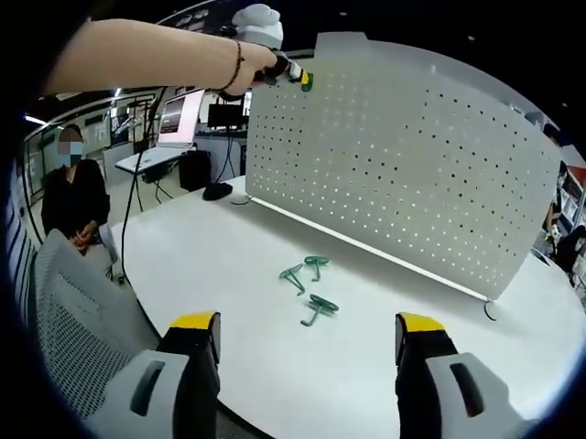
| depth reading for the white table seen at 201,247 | 13 inches |
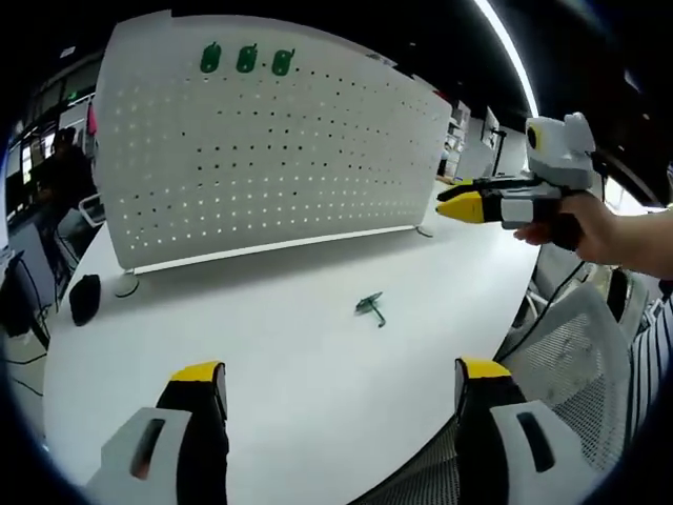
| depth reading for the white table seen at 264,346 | 9 inches |
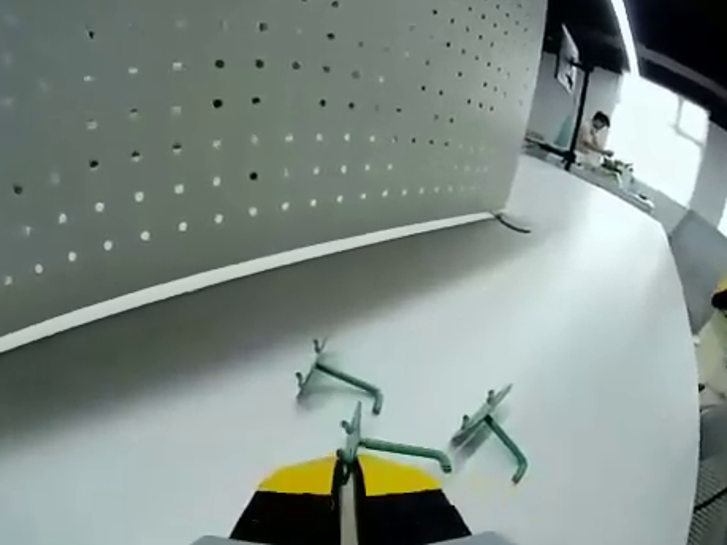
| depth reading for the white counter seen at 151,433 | 5 inches |
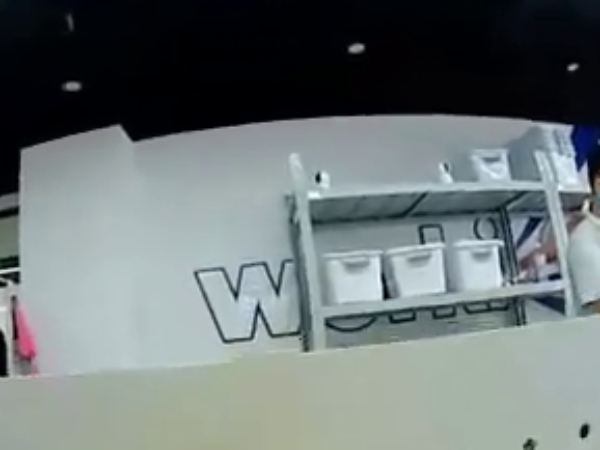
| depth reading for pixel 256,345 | 99 inches |
